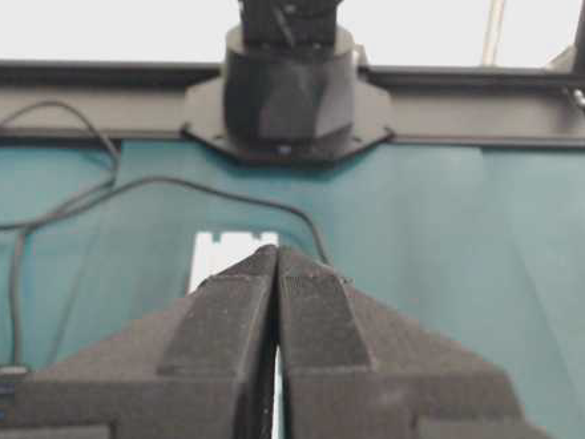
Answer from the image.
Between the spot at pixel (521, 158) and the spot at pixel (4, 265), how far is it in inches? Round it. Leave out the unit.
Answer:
19
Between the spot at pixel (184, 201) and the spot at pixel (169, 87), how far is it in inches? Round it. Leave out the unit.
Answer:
10
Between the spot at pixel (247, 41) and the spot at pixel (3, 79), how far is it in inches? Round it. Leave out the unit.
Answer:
13
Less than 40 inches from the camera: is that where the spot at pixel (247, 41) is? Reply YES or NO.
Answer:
YES
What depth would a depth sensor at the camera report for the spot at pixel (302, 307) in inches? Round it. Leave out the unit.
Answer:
5
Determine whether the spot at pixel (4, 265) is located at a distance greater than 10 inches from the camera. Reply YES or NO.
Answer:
YES
